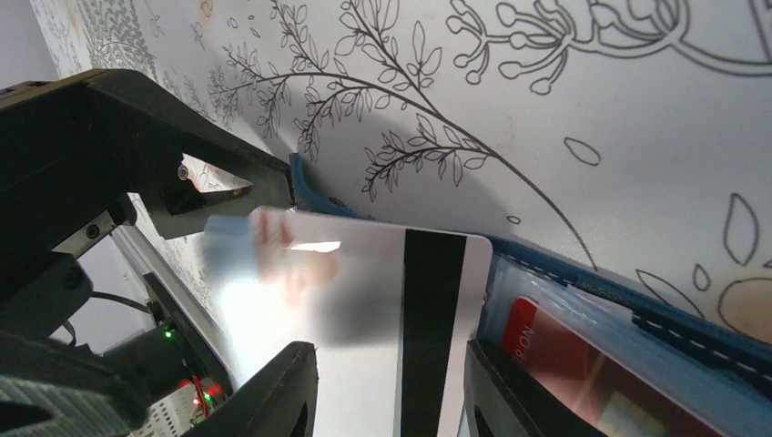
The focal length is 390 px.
**A scan reads the image's pixels row by row starting from the bottom. Which does it reach first, the white card at [362, 287] or the red VIP card at [604, 393]?
A: the red VIP card
B: the white card**
A

**Suppose the white card at [362, 287] got nudged directly toward the red VIP card at [604, 393]. Would it move to the right or left in the image?
A: right
B: left**
A

**If the white card at [362, 287] stays put and the red VIP card at [604, 393] is nudged sideways toward it, is the red VIP card at [604, 393] nudged left or right?
A: left
B: right**
A

**If the photo is revealed on screen with an upward wipe, which of the white card at [362, 287] or the red VIP card at [604, 393] shows up first?
A: the white card
B: the red VIP card**
B

